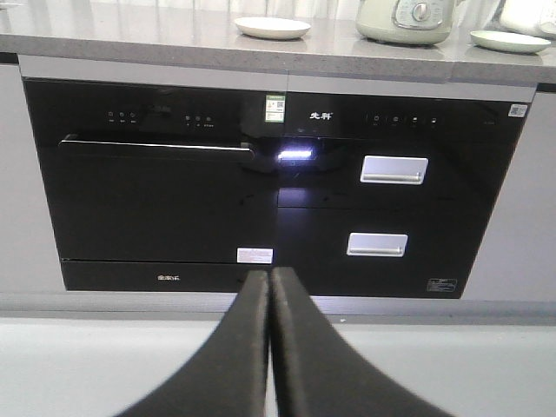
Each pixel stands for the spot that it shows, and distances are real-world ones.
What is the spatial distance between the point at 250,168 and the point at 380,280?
0.531m

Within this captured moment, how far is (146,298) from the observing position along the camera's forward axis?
49.90 inches

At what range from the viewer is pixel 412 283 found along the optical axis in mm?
1289

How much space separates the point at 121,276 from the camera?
4.000 feet

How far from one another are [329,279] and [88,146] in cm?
74.5

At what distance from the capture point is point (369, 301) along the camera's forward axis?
1318 millimetres

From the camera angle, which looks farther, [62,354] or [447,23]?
[62,354]

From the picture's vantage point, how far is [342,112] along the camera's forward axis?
39.85 inches

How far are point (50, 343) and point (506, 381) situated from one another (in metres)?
1.258

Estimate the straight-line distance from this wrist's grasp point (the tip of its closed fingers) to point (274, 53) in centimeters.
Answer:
87.6

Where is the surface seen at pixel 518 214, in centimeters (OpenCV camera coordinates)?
(68.0, 6.3, 117.9)

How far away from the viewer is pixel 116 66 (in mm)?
937

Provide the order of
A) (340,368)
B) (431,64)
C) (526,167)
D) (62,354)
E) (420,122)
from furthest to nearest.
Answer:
(62,354) > (526,167) > (420,122) > (431,64) > (340,368)

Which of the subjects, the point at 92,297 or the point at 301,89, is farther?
the point at 92,297

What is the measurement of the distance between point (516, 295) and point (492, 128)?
59.1 cm

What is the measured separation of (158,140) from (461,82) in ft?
2.334

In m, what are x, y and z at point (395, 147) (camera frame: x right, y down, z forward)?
(0.316, -0.107, 1.063)

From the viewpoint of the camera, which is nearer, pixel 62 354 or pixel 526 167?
pixel 526 167

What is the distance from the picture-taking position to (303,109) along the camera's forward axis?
1006 millimetres

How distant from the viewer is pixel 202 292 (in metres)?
1.263

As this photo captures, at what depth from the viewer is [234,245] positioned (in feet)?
3.890

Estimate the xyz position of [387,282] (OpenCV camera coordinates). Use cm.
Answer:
(35.5, 27.2, 128.3)

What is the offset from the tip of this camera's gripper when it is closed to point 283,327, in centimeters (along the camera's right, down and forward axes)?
(0.3, -0.2, -3.2)

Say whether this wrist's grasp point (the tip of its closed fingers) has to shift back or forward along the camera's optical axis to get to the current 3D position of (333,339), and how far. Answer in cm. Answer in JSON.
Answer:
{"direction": "back", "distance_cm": 3.8}

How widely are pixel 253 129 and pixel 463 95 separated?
0.493m

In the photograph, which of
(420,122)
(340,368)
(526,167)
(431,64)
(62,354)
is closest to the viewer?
(340,368)

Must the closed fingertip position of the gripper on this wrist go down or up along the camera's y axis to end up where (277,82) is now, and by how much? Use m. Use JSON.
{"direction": "up", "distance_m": 0.272}
